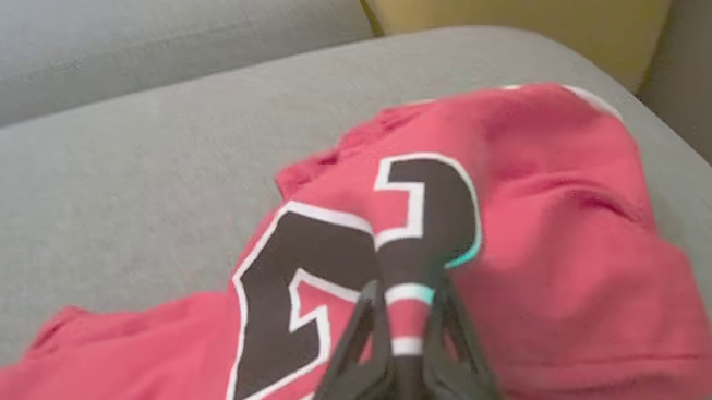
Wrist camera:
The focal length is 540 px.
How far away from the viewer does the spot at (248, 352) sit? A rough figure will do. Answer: 5 in
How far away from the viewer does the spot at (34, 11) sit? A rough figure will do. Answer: 20 in
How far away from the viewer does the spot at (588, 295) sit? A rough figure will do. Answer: 6 in
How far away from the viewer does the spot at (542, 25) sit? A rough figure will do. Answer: 21 in
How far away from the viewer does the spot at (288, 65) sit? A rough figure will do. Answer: 15 in
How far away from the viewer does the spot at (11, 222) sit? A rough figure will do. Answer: 11 in
